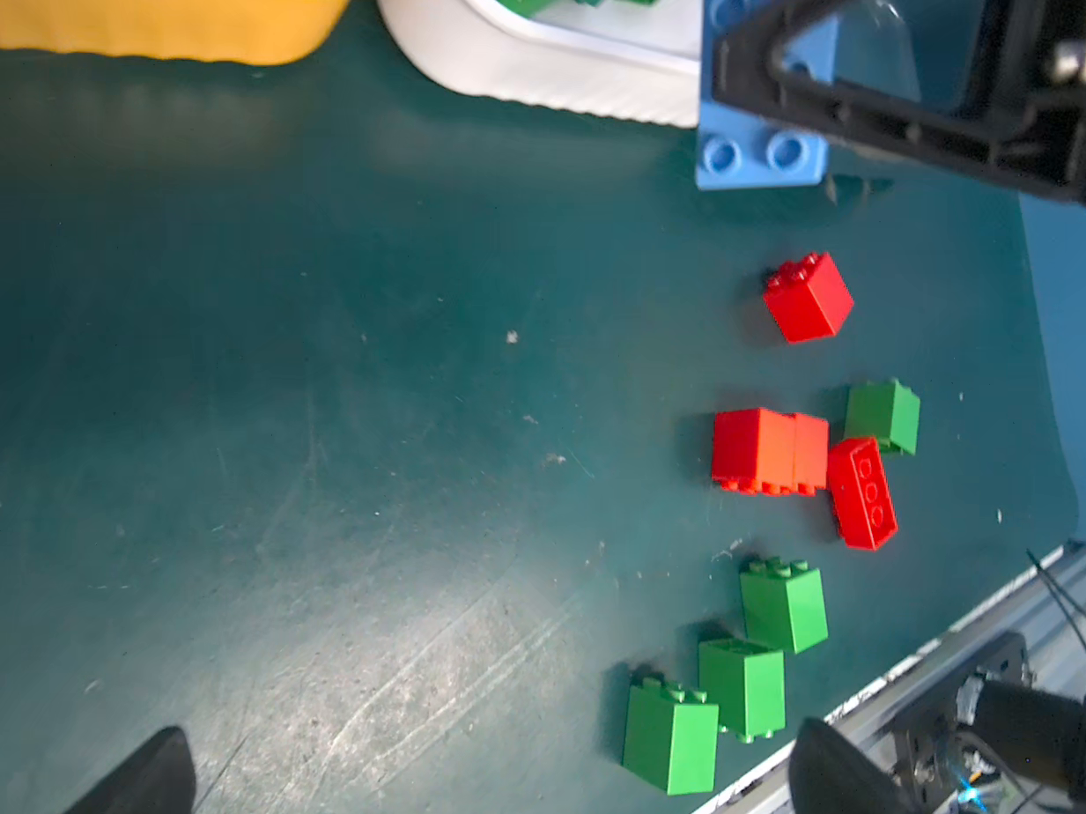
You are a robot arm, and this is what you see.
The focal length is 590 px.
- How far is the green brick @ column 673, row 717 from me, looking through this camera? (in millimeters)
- Close to 286 mm.
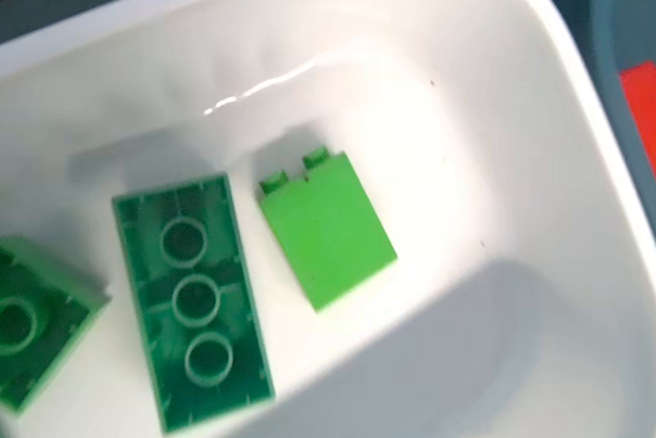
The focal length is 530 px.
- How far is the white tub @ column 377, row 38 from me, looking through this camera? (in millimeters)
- Close to 179 mm.
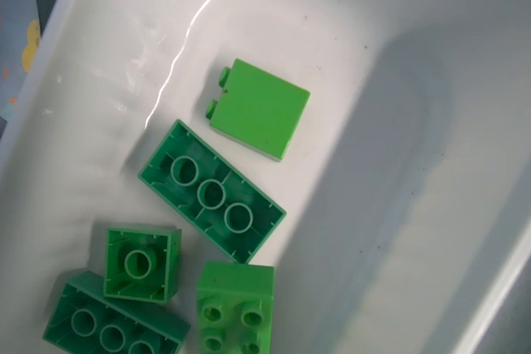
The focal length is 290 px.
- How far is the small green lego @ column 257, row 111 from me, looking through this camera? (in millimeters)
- Close to 136 mm.
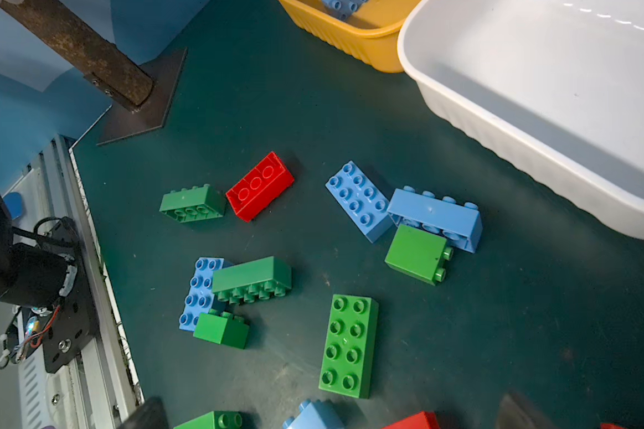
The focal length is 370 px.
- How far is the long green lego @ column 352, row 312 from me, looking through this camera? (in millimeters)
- Close to 276 mm.
